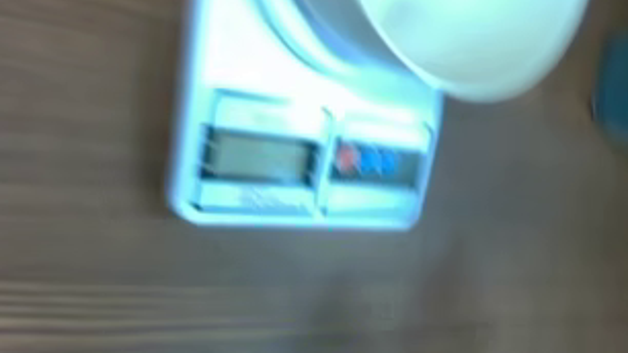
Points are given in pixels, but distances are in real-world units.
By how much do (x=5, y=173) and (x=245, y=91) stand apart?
4.08 inches

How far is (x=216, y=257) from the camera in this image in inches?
13.10

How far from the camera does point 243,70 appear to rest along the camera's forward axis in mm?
302

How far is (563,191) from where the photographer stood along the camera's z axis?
49.8 centimetres

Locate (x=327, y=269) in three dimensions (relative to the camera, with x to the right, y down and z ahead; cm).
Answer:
(0.8, 5.3, 37.4)

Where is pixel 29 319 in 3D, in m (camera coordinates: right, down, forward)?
(-0.118, 0.060, 0.285)

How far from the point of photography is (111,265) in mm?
302

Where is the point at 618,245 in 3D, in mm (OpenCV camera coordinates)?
(266, 60, 560)

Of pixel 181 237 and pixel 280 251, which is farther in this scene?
pixel 280 251

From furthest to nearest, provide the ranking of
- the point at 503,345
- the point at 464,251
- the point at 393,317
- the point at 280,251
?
the point at 503,345 → the point at 464,251 → the point at 393,317 → the point at 280,251

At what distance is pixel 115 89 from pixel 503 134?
0.868 feet

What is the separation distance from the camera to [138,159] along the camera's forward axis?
0.995 feet

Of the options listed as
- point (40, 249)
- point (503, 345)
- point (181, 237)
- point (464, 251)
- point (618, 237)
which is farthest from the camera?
point (618, 237)

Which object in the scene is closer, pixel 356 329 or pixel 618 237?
pixel 356 329

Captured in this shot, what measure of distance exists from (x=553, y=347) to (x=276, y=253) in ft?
0.94

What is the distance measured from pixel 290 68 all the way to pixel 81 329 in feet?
0.49

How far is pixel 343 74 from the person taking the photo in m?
0.33

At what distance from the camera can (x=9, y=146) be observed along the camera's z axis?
0.895 feet

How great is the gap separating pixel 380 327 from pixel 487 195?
0.12 metres

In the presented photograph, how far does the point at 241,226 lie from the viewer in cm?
33.8

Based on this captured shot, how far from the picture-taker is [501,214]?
458 mm

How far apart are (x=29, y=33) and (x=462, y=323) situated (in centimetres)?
31.9

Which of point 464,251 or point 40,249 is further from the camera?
point 464,251
